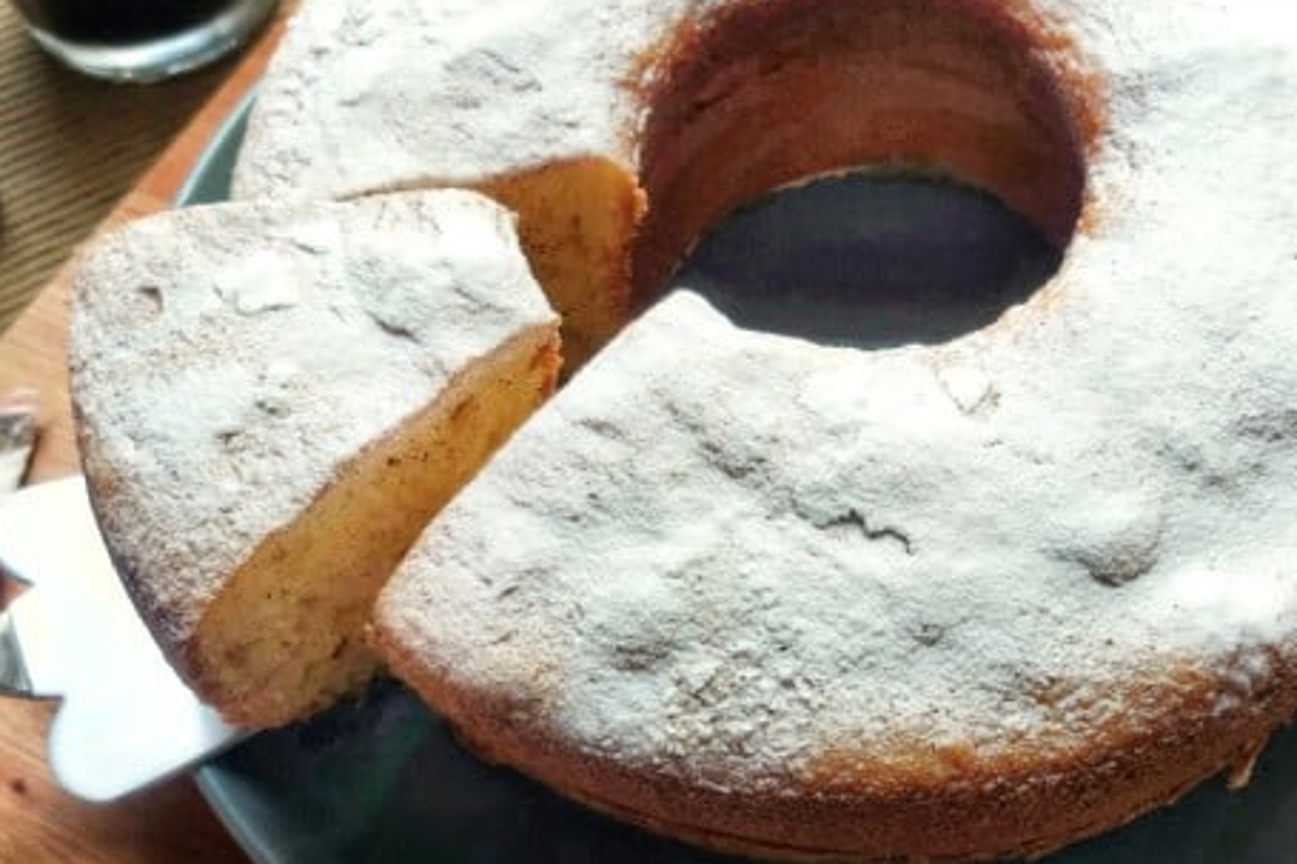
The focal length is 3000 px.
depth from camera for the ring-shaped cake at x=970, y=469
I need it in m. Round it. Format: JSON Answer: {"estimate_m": 0.53}
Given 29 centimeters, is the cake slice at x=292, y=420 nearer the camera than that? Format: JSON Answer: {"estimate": false}
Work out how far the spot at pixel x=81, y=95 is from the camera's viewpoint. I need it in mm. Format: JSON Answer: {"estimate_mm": 726}
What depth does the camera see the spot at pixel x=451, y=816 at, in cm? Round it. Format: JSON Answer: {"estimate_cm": 57}
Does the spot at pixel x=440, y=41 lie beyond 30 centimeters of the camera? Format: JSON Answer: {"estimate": true}
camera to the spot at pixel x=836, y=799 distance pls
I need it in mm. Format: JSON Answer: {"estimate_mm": 513}
